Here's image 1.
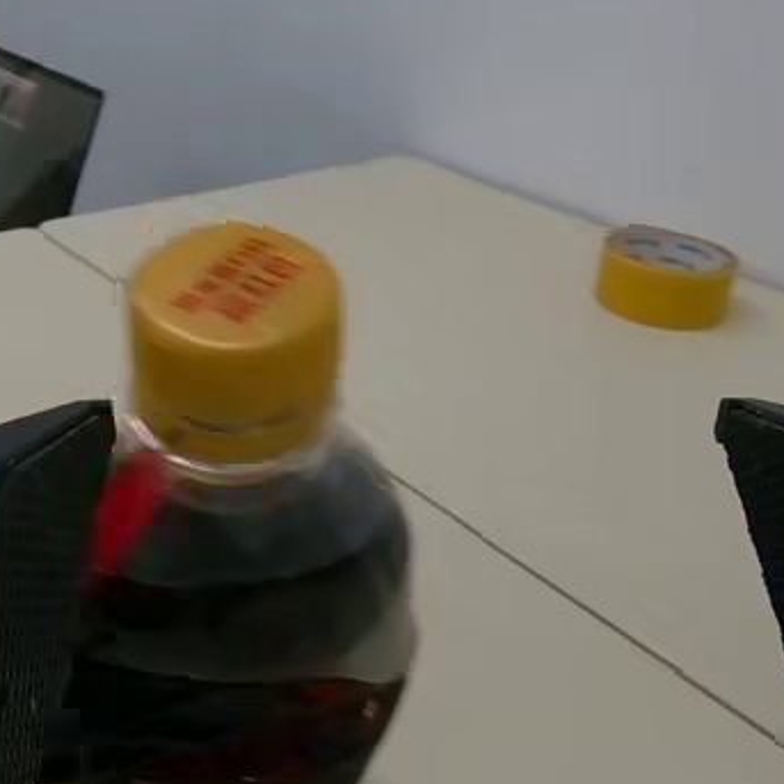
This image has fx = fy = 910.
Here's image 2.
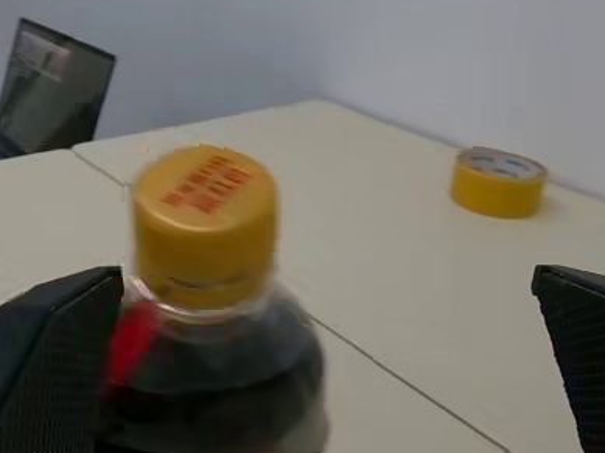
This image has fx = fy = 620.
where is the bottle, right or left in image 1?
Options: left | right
left
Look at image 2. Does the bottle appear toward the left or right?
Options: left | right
left
